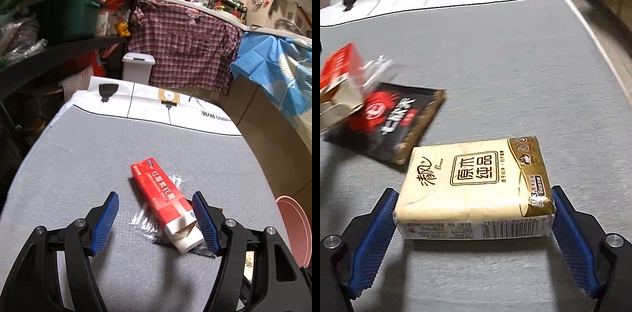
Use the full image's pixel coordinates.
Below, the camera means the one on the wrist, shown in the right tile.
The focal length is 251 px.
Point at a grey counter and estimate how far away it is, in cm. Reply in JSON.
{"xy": [514, 67], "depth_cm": 21.4}
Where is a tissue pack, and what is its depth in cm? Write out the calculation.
Location: (476, 189)
Edges: (399, 195), (550, 185)
Size in pixels = sqrt((550 - 399)**2 + (195 - 185)**2) = 151 px
Real size ~ 6.7 cm
Distance = focal length * real size / size in pixels = 251 * 6.7 / 151 = 11.1 cm
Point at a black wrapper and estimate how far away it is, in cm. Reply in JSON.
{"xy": [400, 124], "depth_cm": 17.5}
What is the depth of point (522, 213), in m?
0.097
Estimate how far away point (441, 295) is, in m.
0.106
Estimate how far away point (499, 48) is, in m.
0.236
